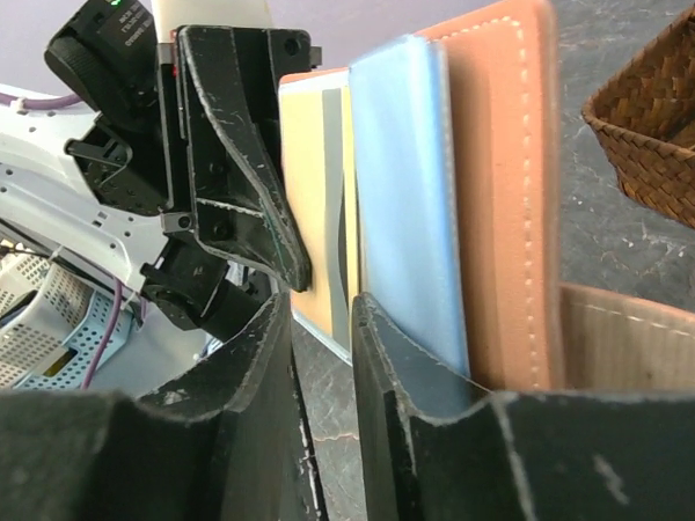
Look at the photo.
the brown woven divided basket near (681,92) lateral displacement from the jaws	Right 9.7 inches
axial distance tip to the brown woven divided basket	8.6 inches
